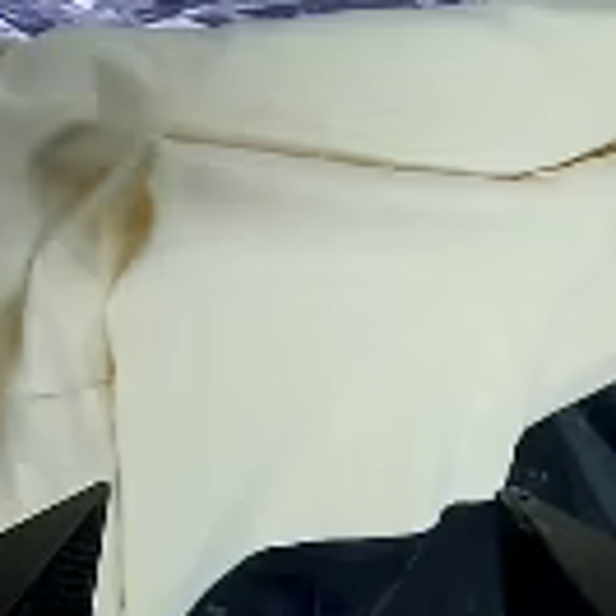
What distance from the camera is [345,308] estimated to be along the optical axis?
0.352 metres

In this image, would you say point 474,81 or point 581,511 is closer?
point 474,81

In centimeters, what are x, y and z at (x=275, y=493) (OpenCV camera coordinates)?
(-1.1, 6.2, 36.9)

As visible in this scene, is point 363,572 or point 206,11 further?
point 363,572

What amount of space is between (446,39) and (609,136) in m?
0.088

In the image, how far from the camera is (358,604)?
422mm

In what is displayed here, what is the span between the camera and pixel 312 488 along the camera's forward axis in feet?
1.250

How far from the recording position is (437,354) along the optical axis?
0.389 m

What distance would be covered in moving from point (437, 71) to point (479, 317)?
0.312 feet

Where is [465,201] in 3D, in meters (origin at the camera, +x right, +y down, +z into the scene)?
(0.051, -0.035, 0.365)

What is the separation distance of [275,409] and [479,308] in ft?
0.285

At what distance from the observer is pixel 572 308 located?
0.421 meters

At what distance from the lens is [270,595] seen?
1.289 ft

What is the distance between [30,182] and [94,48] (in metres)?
0.037

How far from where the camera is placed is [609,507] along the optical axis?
0.502 metres

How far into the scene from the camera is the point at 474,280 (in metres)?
0.383

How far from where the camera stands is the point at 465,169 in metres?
0.360

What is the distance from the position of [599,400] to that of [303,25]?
231mm

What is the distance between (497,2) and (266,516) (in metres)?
0.182

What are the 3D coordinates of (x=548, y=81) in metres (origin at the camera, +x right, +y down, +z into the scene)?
(0.078, -0.074, 0.364)

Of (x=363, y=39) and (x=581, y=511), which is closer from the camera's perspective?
(x=363, y=39)
